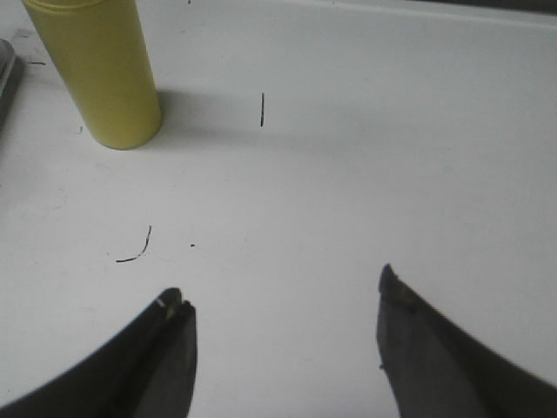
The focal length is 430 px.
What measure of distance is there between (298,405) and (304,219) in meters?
0.138

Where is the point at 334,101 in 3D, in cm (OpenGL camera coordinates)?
(5.7, 9.4, -41.4)

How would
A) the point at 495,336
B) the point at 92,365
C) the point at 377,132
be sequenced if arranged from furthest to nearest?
the point at 377,132 → the point at 495,336 → the point at 92,365

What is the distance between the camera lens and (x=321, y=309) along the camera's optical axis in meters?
0.323

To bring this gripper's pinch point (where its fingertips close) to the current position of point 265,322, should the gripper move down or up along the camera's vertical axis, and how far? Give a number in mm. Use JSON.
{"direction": "down", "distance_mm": 59}

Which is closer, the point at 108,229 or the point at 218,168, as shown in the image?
the point at 108,229

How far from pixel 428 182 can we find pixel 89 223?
0.288m

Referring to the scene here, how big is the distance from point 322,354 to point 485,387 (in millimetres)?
256

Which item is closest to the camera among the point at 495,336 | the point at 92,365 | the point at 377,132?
the point at 92,365

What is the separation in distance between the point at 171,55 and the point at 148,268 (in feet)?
0.701

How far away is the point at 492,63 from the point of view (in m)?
0.457

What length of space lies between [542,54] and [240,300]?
42.2 cm

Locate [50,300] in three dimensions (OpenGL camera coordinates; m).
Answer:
(-0.161, -0.072, -0.308)

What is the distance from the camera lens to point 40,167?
35.3 centimetres

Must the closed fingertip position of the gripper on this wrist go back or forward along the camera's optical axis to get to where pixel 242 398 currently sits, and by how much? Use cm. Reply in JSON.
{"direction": "forward", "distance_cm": 17.5}

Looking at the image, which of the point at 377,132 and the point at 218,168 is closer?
the point at 218,168

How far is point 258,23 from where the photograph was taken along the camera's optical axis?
450mm

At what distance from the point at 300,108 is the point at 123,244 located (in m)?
0.200

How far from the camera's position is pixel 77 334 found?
300 millimetres

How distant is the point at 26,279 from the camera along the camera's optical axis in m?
0.313

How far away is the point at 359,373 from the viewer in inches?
12.05

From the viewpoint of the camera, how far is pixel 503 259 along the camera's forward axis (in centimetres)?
35.6

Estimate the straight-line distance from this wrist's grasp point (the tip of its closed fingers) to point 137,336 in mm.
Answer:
44

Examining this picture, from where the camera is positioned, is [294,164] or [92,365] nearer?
[92,365]

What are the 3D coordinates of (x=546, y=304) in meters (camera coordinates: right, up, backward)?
(0.214, -0.083, -0.342)

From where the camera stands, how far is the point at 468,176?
390mm

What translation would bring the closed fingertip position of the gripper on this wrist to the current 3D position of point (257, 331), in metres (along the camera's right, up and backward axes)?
(-0.017, -0.064, -0.196)
